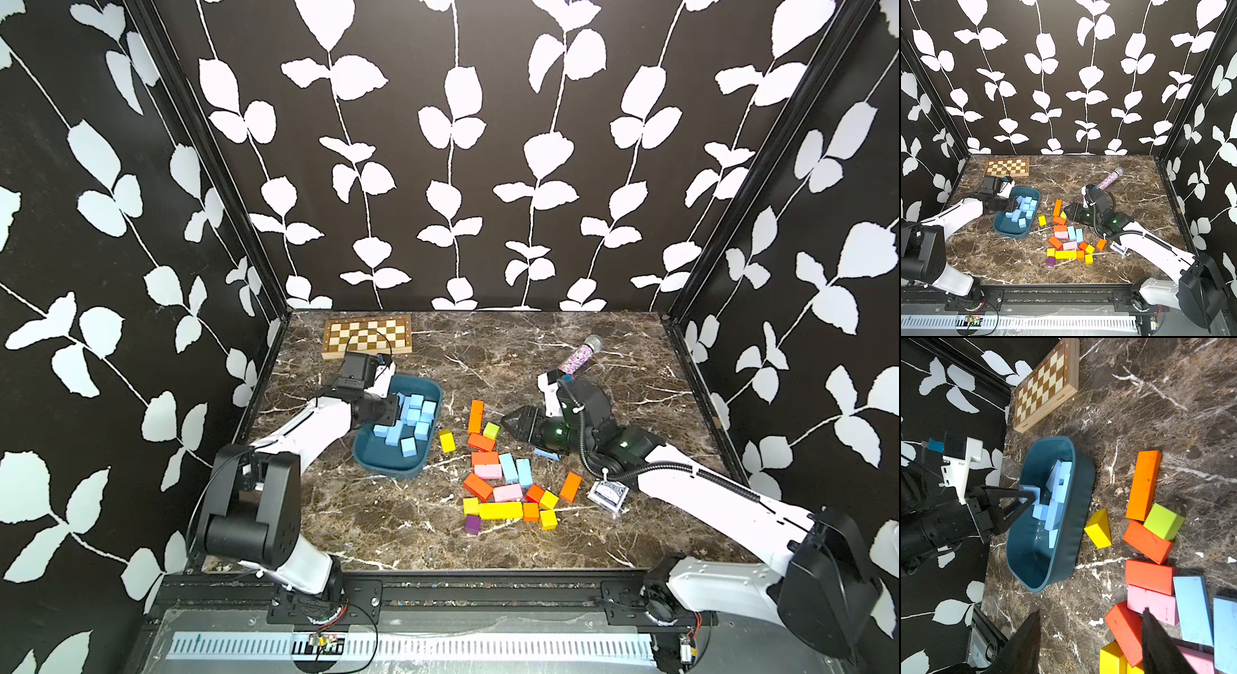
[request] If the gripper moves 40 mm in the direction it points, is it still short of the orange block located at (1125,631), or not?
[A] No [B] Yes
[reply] [B] Yes
